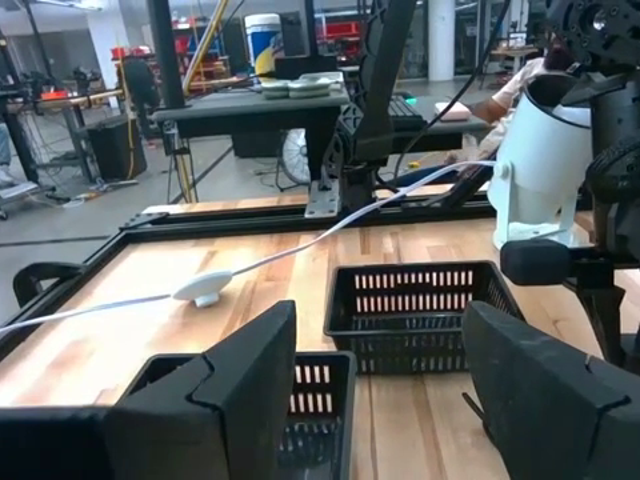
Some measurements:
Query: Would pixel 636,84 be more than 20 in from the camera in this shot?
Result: no
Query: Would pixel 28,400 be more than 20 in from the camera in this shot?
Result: no
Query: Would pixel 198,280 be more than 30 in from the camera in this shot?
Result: no
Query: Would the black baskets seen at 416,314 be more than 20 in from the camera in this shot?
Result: no
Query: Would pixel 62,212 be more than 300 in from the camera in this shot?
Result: no
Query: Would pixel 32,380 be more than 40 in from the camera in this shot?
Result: no
